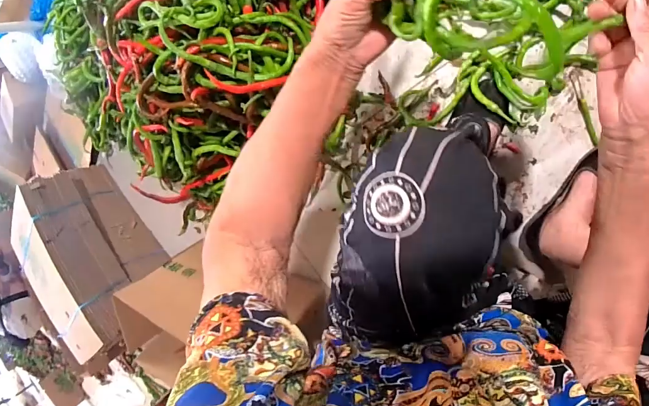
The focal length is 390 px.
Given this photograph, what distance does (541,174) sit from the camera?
0.58m

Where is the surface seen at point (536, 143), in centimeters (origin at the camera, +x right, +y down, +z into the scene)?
(35.1, -9.2, 56.9)

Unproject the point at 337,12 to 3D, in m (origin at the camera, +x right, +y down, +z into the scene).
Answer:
(0.008, -0.161, 0.301)

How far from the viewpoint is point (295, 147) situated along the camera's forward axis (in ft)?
1.14

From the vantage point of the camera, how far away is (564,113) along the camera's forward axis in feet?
1.76

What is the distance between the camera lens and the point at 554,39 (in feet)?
0.68

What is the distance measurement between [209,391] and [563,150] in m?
0.62

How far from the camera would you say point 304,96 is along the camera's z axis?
1.102ft

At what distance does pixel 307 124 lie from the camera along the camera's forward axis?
1.128 ft

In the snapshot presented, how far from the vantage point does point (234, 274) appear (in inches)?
12.58

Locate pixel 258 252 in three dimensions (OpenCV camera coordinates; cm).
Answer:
(-6.0, 4.5, 34.6)

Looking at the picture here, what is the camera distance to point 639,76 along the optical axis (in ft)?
0.63

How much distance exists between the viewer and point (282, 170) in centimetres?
34.9
